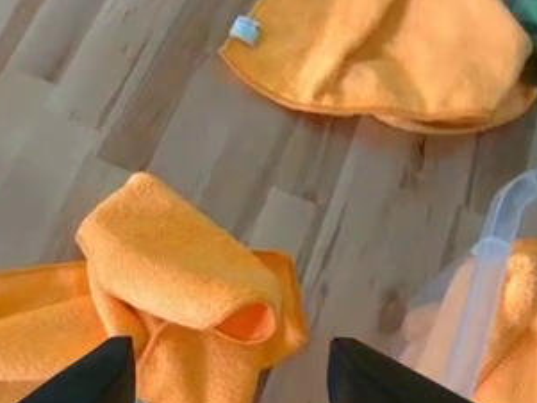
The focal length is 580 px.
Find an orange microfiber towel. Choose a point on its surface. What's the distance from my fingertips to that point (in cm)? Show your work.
Where the fingertips would meet: at (240, 368), depth ≈ 11.0 cm
Orange microfiber towel: at (386, 38), depth ≈ 45.3 cm
Ahead = object depth - fingertip depth = 45.3 - 11.0 = 34.3 cm
Right of the fingertips ≈ 14.7 cm
Down from the fingertips ≈ -20.0 cm
Distance = √(ahead² + right² + down²) = √(34.3² + 14.7² + (-20.0)²) = 42.3 cm
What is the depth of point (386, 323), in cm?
39.7
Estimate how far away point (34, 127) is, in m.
0.42
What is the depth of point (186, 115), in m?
0.44
